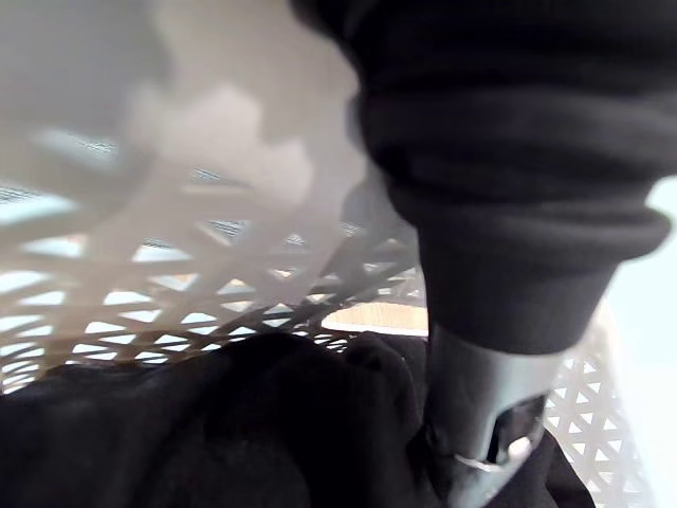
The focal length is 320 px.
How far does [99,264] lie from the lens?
0.152 ft

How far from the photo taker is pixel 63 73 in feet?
0.09

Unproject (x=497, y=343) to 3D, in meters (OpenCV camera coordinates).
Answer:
(0.021, 0.011, 0.045)

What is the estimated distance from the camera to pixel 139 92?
32mm

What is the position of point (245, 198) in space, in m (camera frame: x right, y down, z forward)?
(-0.015, -0.010, 0.047)

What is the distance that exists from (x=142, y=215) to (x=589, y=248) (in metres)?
0.06

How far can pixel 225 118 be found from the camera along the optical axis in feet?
0.12

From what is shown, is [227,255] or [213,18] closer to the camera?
[213,18]

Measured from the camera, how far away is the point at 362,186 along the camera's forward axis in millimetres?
49

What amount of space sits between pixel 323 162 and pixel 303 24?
0.02 m

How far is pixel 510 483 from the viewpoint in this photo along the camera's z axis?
8.9 centimetres

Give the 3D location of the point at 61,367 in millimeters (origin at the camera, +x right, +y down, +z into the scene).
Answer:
(-78, 29, 88)

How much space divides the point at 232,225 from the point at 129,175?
0.02 metres

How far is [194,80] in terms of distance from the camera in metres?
0.03

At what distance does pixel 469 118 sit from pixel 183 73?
31mm

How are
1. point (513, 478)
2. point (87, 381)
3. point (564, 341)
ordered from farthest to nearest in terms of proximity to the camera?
point (513, 478) → point (87, 381) → point (564, 341)

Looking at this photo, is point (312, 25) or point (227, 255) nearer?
point (312, 25)

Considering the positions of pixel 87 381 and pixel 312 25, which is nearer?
pixel 312 25

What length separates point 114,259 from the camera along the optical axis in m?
0.05

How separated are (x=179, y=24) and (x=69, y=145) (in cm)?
1.6

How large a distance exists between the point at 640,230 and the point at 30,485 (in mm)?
80

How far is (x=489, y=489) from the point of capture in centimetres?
5.8

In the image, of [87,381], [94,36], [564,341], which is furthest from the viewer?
[87,381]
